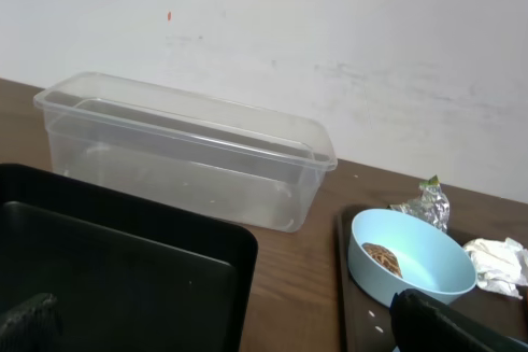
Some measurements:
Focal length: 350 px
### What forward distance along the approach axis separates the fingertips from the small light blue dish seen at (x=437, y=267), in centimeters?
21.7

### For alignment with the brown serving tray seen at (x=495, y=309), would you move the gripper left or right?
right

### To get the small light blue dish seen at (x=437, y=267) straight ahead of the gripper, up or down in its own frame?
down

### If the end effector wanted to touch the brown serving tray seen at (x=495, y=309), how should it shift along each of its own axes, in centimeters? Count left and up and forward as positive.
(-27.2, -19.6, 19.1)

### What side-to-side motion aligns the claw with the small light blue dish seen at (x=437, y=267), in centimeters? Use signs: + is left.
-21.8

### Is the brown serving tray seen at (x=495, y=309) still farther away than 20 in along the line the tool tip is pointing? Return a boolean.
False

